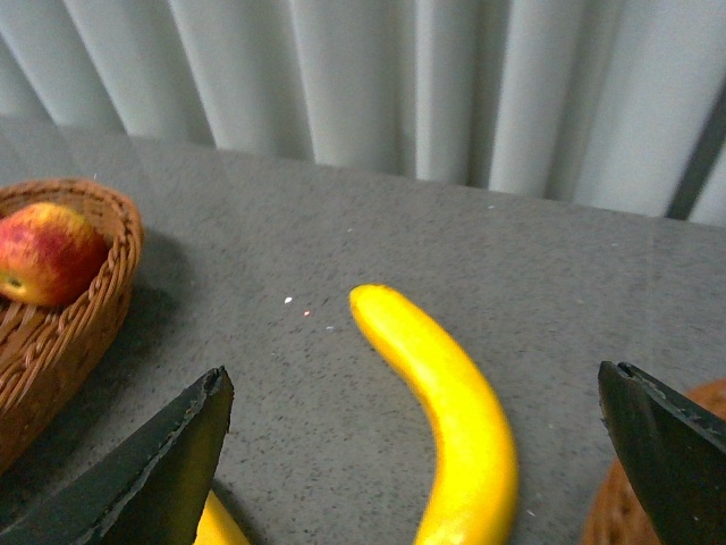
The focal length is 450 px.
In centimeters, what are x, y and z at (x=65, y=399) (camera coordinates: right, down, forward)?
(-18.5, 7.5, 27.7)

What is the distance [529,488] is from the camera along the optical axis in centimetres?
22.8

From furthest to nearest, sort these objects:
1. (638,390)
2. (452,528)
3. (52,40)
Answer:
1. (52,40)
2. (452,528)
3. (638,390)

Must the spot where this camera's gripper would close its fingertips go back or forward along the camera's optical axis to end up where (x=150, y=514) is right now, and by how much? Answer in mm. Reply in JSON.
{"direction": "back", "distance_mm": 31}

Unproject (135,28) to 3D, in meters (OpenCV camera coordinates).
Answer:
(-0.254, -0.278, 0.499)

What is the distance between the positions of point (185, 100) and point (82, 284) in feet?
0.985

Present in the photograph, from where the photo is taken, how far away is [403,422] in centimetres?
26.6

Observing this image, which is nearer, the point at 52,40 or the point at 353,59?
the point at 353,59

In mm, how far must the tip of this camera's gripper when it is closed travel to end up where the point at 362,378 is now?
196

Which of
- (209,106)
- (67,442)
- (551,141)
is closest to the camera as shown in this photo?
(67,442)

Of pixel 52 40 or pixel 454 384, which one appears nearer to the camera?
pixel 454 384

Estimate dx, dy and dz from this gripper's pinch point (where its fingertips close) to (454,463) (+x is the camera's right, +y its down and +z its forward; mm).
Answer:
(35, 65, 111)

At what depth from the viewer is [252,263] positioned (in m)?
0.393

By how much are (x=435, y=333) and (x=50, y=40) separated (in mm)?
617

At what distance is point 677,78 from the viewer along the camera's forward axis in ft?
1.046

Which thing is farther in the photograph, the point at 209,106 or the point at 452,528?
the point at 209,106

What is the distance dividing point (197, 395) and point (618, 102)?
39.9 centimetres

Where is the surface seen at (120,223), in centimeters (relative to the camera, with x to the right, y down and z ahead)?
(-19.0, -4.3, 35.1)

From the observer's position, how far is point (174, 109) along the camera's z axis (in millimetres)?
559

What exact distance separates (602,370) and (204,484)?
88 mm

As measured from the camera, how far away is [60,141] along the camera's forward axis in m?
0.645

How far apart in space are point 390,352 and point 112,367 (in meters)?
0.202

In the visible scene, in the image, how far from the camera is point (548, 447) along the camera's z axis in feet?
0.798

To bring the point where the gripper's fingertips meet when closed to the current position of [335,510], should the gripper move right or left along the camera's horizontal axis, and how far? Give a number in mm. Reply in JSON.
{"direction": "left", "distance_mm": 23}

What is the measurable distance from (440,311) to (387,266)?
66 mm

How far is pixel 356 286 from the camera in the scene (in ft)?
1.172

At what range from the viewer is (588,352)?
286mm
